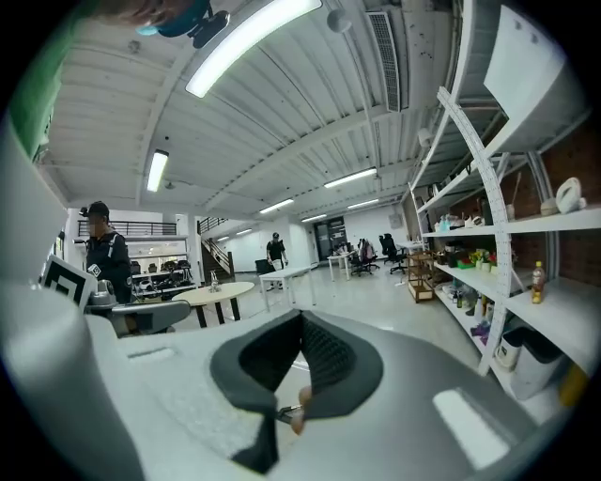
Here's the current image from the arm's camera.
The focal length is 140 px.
[INFO] the point at [347, 233] depth estimate (feet): 18.1
[INFO] lens-to-point at [207, 137] distance (feet): 5.2
[INFO] depth of the point at [213, 162] (feet): 7.0
[INFO] closer: the point at [246, 126] or the point at [226, 155]: point at [246, 126]
